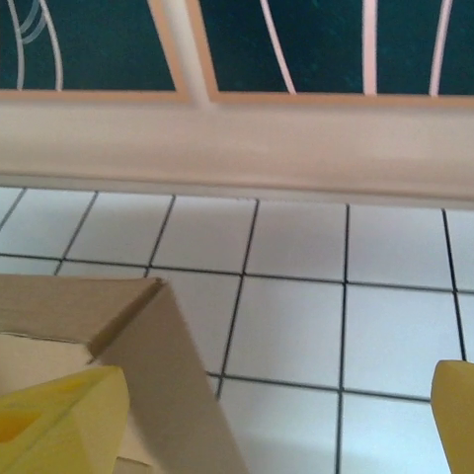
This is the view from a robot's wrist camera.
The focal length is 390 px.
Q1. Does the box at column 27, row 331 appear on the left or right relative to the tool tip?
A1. Left for the box at column 27, row 331.

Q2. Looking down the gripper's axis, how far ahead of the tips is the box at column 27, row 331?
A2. Still 1.4 in.

